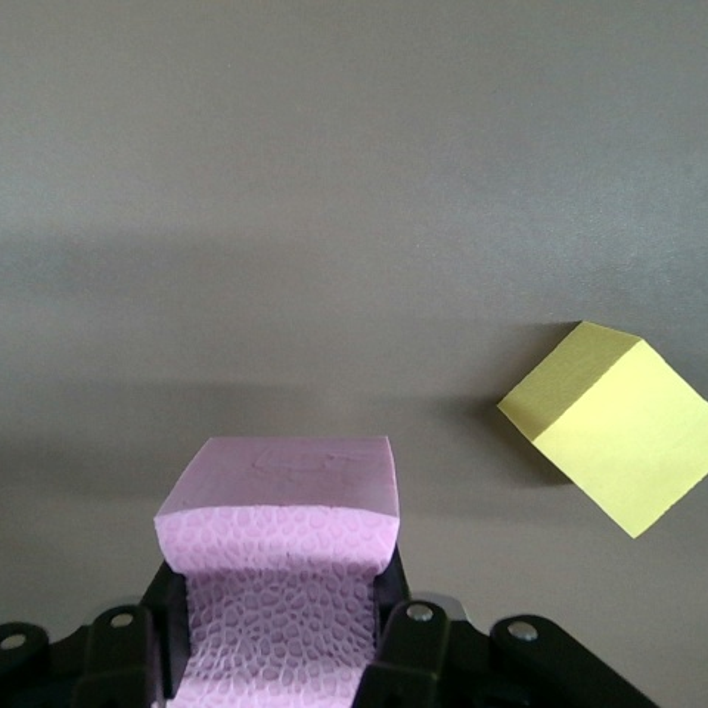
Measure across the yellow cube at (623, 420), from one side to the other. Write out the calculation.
Physical size ≈ 5.9 cm
Edge pixels: (568, 476), (673, 370)
Size in pixels = √((673 - 568)² + (476 - 370)²) = 149 px
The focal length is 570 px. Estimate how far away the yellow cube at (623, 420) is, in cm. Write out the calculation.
Distance from the camera = focal length · physical size / size in pixels = 570 · 5.9 / 149 = 22.6 cm
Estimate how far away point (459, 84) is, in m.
0.263
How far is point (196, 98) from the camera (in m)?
0.268
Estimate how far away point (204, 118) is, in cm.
27.0
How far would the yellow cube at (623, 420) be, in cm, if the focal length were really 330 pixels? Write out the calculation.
Distance from the camera = focal length · physical size / size in pixels = 330 · 5.9 / 149 = 13.1 cm
